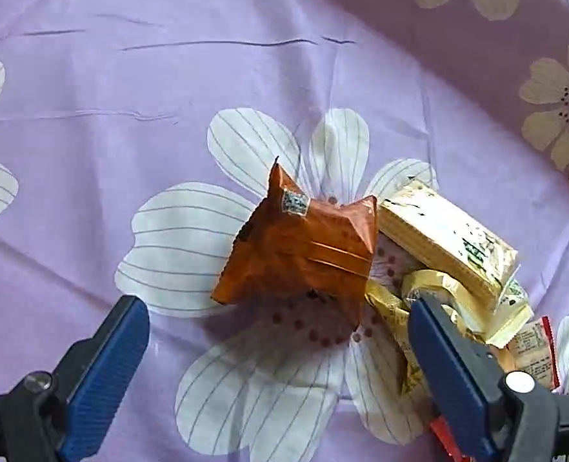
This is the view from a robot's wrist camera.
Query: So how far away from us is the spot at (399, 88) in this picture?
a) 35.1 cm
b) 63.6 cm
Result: a
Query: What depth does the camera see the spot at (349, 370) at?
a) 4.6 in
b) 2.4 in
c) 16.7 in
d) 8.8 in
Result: d
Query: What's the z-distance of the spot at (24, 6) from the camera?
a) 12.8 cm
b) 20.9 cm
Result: b
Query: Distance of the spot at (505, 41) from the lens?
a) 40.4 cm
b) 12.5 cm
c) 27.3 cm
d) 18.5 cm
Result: a
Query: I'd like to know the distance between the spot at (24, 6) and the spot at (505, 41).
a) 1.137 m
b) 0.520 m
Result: b
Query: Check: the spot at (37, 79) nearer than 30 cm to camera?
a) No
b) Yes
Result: b
